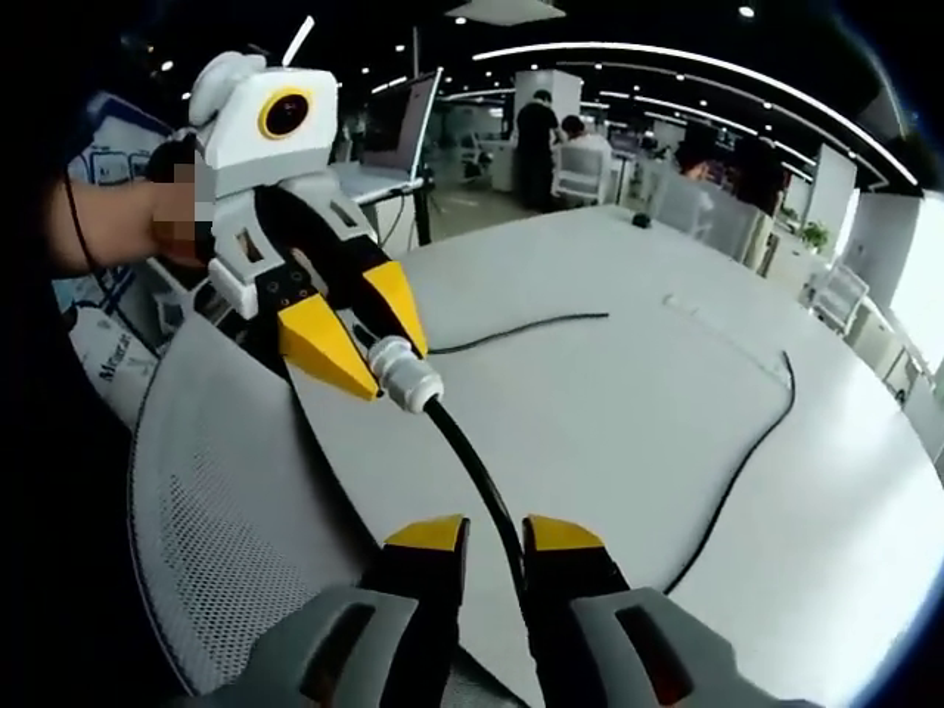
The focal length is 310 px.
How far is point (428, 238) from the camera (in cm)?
76.3
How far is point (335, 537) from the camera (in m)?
0.220
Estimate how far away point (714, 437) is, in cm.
29.2
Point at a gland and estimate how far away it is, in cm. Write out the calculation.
Position in the image: (404, 370)
Edges: (385, 392), (420, 359)
Size in pixels = sqrt((420 - 385)^2 + (392 - 359)^2) = 48 px
Actual size: about 1.8 cm
Distance from the camera = focal length * actual size / size in pixels = 310 * 1.8 / 48 = 11.6 cm
